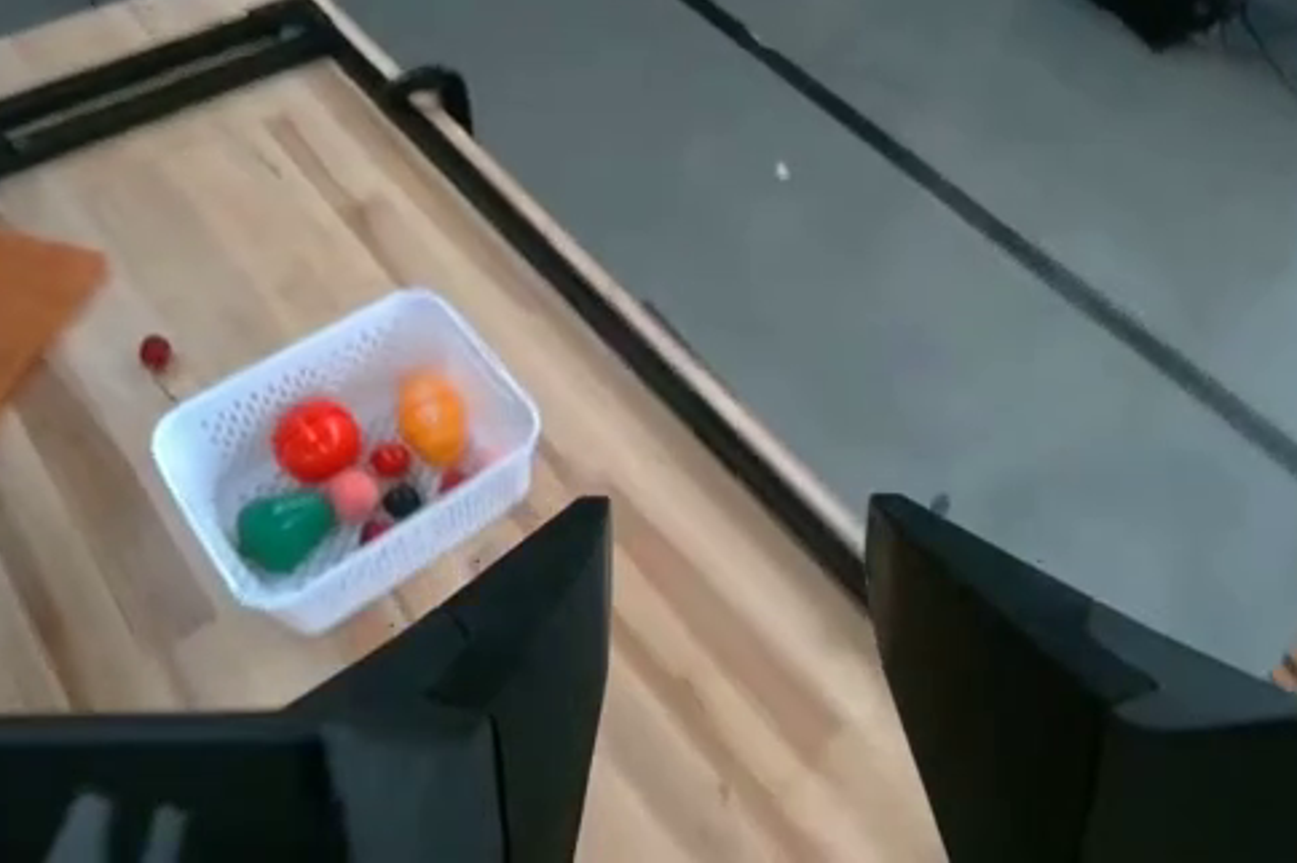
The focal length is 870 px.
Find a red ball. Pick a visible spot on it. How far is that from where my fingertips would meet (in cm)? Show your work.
Where the fingertips would meet: pixel (753, 532), depth ~ 10.9 cm
Red ball: pixel (317, 438), depth ~ 55.4 cm
Ahead = object depth - fingertip depth = 55.4 - 10.9 = 44.5 cm
Right of the fingertips ~ -23.5 cm
Down from the fingertips ~ 1.6 cm
Straight-line distance = sqrt(ahead**2 + right**2 + down**2) = sqrt(44.5**2 + (-23.5)**2 + 1.6**2) = 50.3 cm
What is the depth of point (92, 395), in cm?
60.7
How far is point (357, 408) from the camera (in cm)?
60.9
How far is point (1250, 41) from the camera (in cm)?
264.0
